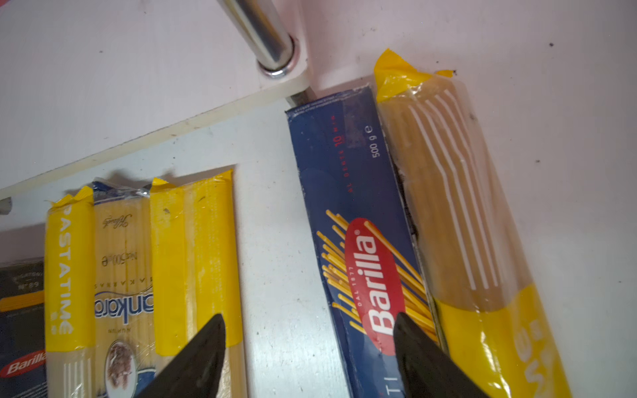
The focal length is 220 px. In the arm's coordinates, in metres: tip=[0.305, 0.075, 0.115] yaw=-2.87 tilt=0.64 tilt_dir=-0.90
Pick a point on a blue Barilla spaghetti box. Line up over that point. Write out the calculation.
Blue Barilla spaghetti box: at (366, 254)
Spot straight below the gripper: (330, 282)
Gap right in the picture ≈ 0.025 m
Gap up in the picture ≈ 0.020 m
Picture right, in the arm's axes = (cos(yaw), sin(yaw)) = (cos(-2.87), sin(-2.87)) = (-0.963, -0.268)
Picture up, in the arm's axes = (-sin(yaw), cos(yaw)) = (0.268, -0.963)
Move = gap right × picture right + gap up × picture up = 0.025 × (-0.963, -0.268) + 0.020 × (0.268, -0.963) = (-0.019, -0.026) m
New position = tip + move = (0.305, 0.075) + (-0.019, -0.026) = (0.286, 0.049) m
Length of the move = √((-0.019)² + (-0.026)²) = 0.032 m
Lined up to begin with (within 0.02 m)? 0.032 ≥ 0.02, so no
